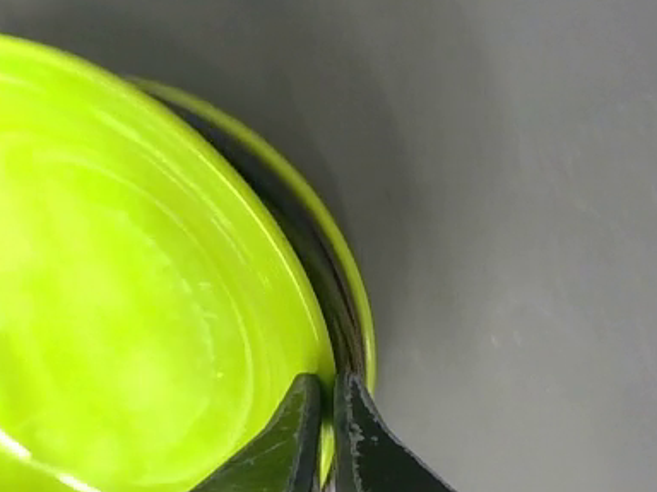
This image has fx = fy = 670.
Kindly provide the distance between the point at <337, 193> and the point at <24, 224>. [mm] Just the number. 84
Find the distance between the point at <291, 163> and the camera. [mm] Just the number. 188
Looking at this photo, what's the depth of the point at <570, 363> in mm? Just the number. 188
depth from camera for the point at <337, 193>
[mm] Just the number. 188
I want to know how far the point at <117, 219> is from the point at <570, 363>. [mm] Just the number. 130
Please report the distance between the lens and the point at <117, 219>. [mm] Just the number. 172
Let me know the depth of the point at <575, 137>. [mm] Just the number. 170
